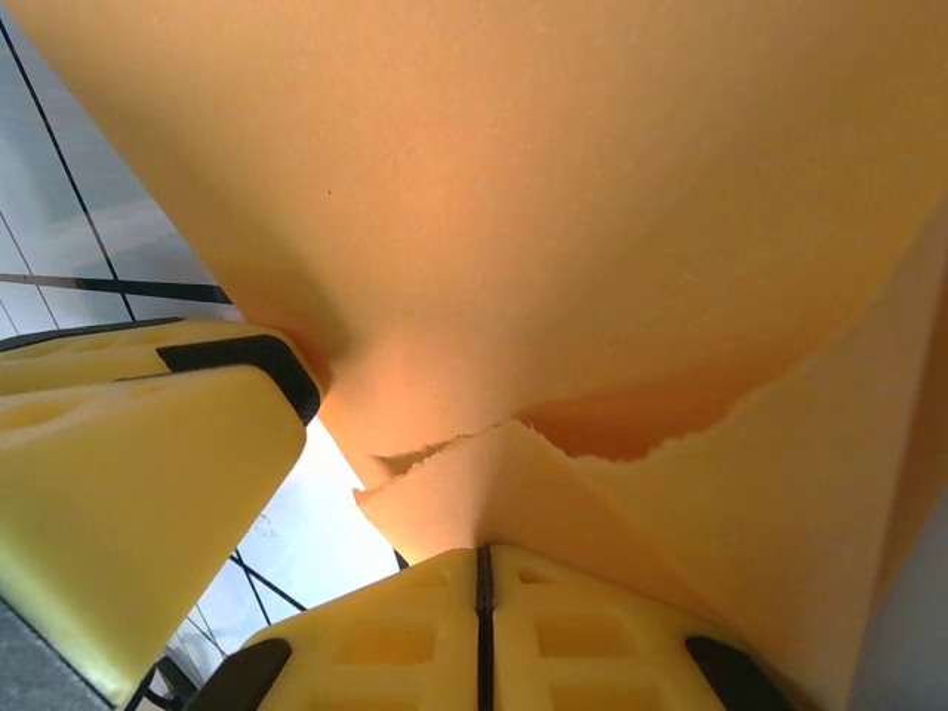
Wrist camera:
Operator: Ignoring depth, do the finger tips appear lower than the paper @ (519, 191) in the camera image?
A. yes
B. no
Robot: A.
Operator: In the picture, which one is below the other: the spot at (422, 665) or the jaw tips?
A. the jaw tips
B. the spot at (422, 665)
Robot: B.
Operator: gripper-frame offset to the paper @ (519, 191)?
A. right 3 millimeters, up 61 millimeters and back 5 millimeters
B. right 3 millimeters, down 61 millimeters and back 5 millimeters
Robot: A.
